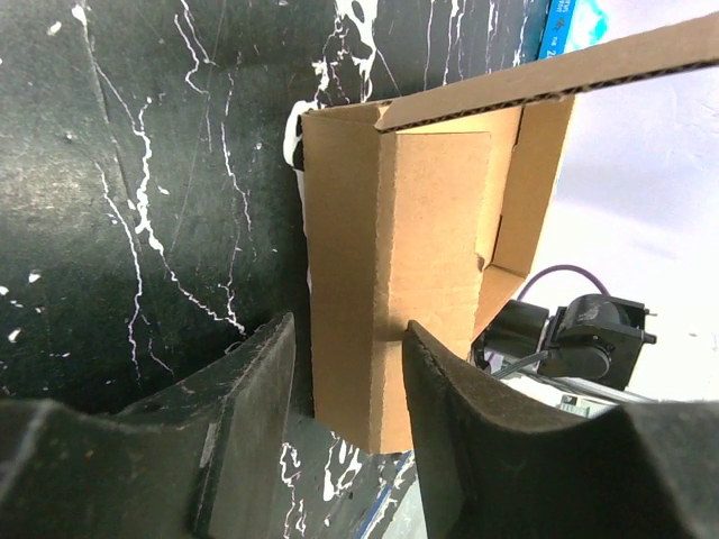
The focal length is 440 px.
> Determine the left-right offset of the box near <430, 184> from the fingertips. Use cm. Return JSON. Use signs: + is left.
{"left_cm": -2.4}
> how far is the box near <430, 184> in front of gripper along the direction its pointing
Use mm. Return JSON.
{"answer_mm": 18}
